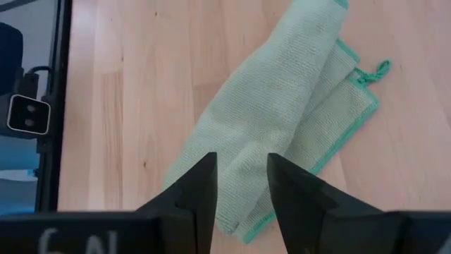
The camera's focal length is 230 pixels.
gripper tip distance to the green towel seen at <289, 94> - 10.1 centimeters
